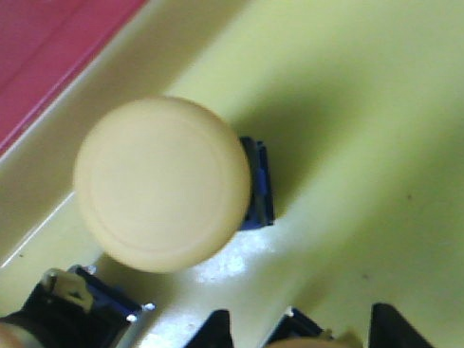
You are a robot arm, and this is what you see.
> The yellow button seen at column 163, row 180 — how wide is it in reality?
(A) 0.7 inches
(B) 1.5 inches
B
> please estimate depth for the yellow button seen at column 163, row 180
(A) 8.7 inches
(B) 4.0 inches
(C) 19.1 inches
(D) 1.8 inches
B
